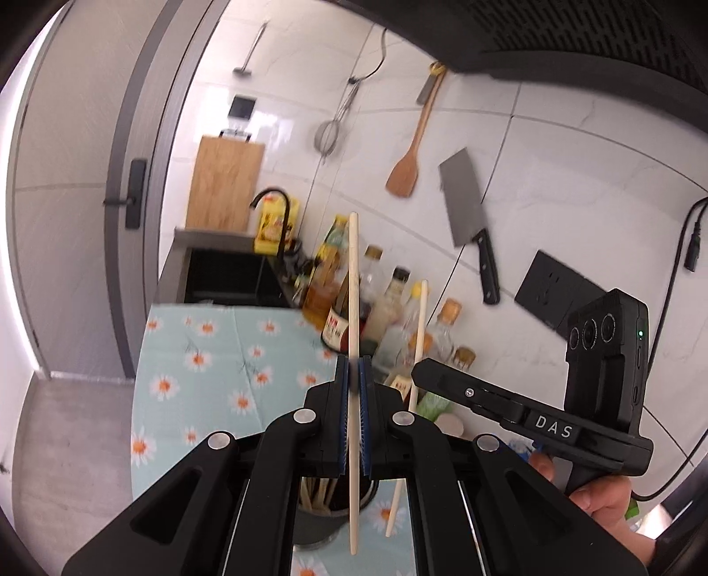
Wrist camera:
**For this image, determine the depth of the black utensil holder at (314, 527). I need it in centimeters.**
Looks like 18.0 centimeters.

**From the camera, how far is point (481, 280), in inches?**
16.3 inches, roughly.

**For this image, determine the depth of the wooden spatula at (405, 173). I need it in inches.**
Its depth is about 22.9 inches.

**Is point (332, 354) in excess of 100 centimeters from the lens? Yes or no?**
no

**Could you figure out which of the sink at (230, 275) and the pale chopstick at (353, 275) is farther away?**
Probably the sink.

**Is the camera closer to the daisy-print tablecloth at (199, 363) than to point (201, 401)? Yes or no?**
no

